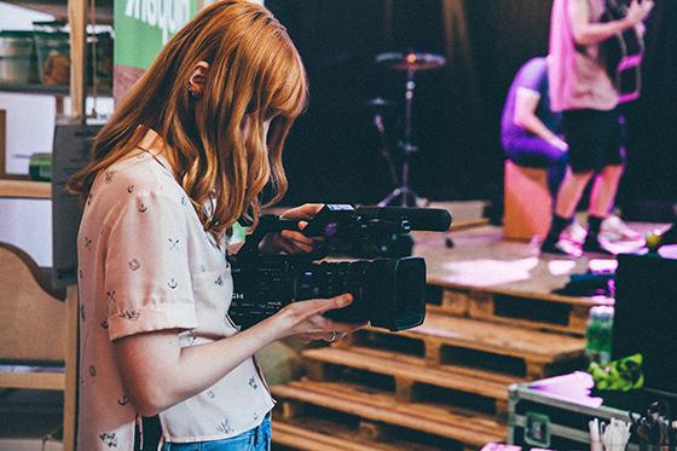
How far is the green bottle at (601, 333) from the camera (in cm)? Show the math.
Endpoints: (600, 305), (597, 362)
Real size ≈ 21.0 cm
Size in the image = √((600 - 597)² + (362 - 305)²) = 57 px
Focal length ≈ 910 px
Depth = focal length × real size / size in the image = 910 × 21.0 / 57 = 335.3 cm
